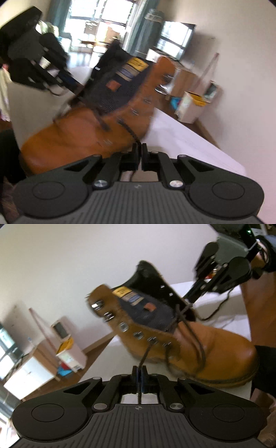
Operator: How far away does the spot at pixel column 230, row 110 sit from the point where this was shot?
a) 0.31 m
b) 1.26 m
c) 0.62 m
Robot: b
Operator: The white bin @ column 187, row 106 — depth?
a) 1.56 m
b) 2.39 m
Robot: a
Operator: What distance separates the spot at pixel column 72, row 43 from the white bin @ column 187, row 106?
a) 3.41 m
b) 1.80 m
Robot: a
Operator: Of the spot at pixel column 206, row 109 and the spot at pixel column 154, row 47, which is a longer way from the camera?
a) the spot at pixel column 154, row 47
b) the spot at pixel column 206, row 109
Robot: a
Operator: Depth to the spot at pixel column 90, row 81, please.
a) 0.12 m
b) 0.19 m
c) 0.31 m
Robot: b
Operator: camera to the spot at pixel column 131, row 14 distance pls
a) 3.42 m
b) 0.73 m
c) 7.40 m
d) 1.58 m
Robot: a
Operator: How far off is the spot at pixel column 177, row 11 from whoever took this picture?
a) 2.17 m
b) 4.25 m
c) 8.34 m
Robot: a
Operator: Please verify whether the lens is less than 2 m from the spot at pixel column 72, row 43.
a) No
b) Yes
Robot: a
